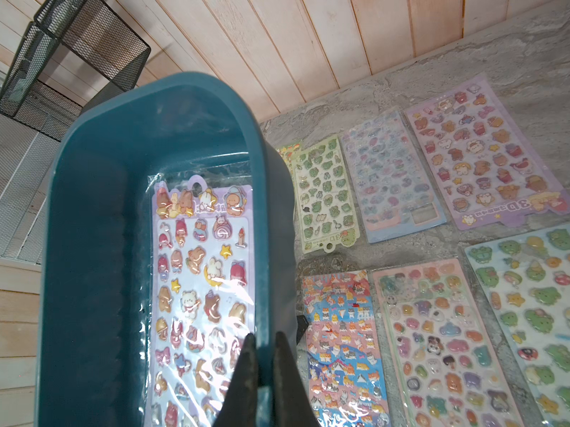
(1) Is there more horizontal room between the teal storage box near (149, 125) and the left edge of the photo than between it and the right edge?
Solution: no
(2) In photo terms, if a rope tied to the teal storage box near (149, 125) is pulled rightwards, does the teal storage box near (149, 125) move toward the centre or away from the centre?
Solution: toward the centre
